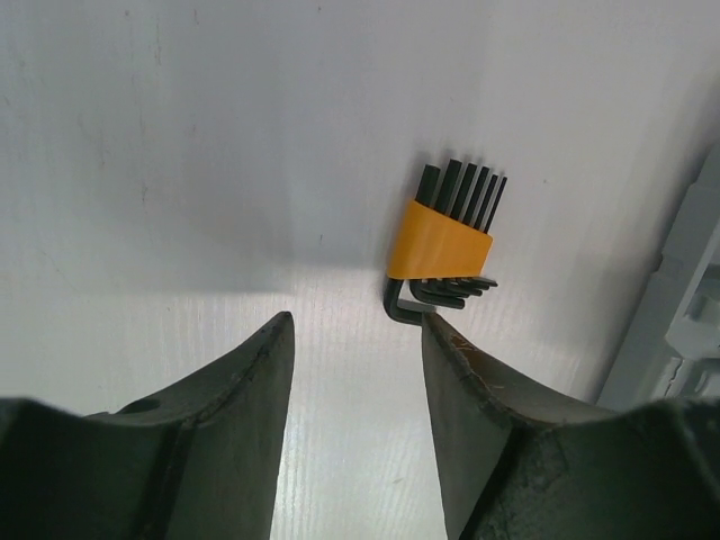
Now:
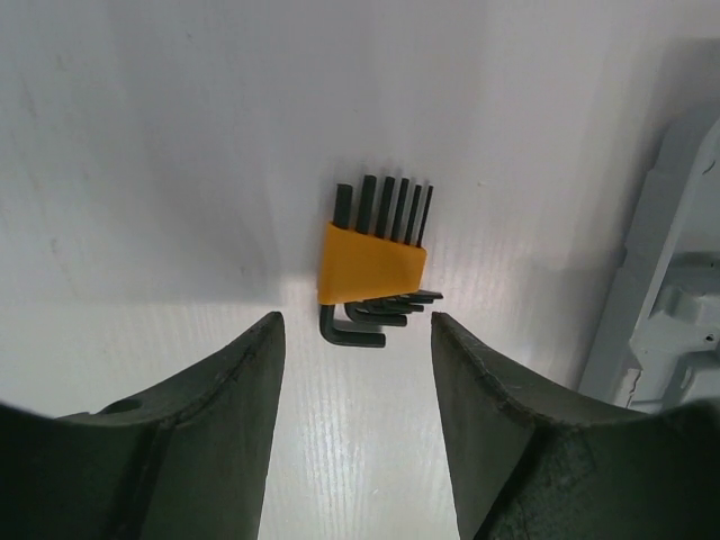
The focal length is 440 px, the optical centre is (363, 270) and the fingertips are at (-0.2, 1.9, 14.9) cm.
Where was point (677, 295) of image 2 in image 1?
[703, 301]
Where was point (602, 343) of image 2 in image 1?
[633, 340]
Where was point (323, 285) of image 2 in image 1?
[397, 259]
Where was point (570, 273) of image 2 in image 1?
[609, 275]
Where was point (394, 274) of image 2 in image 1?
[461, 257]
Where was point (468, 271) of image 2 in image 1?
[523, 262]
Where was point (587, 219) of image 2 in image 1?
[631, 225]
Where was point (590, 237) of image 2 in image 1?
[630, 243]
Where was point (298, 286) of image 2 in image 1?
[370, 260]
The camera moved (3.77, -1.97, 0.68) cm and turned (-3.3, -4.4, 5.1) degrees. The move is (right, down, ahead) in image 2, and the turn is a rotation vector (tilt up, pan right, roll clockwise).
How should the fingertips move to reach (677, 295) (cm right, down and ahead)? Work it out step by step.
Match in image 1: (703, 301)
Lens distortion: small
Corrected for the turn = (703, 301) rotated by (3.3, 4.4, -5.1) degrees = (761, 243)
Parallax in x = 761 - 677 = 84 px
Pixels from centre = 761 - 363 = 398 px
Depth = (focal length × move right - pixels from centre × move ahead) / parallax = (440 × 3.77 - 398 × 0.68) / 84 = (1658.8 - 270.64) / 84 = 1388.16 / 84 = 16.5 cm
Right of the camera ≈ 12.0 cm
Down from the camera ≈ 0.9 cm
From the fingertips = (right, down, depth) - fingertips = (12.0, 0.9, 16.5) - (-0.2, 1.9, 14.9) = (12.2, -1.0, 1.6) cm
Between the fingers? no
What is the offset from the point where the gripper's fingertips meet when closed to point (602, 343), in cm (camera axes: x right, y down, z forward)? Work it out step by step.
Match in image 1: (633, 340)
Lens distortion: small
Corrected for the turn = (633, 340) rotated by (3.3, 4.4, -5.1) degrees = (684, 290)
Parallax in x = 684 - 602 = 82 px
Pixels from centre = 684 - 363 = 321 px
Depth = (focal length × move right - pixels from centre × move ahead) / parallax = (440 × 3.77 - 321 × 0.68) / 82 = (1658.8 - 218.28) / 82 = 1440.52 / 82 = 17.6 cm
Right of the camera ≈ 9.7 cm
Down from the camera ≈ 3.0 cm
From the fingertips = (right, down, depth) - fingertips = (9.7, 3.0, 17.6) - (-0.2, 1.9, 14.9) = (9.9, 1.1, 2.7) cm
Between the fingers? no
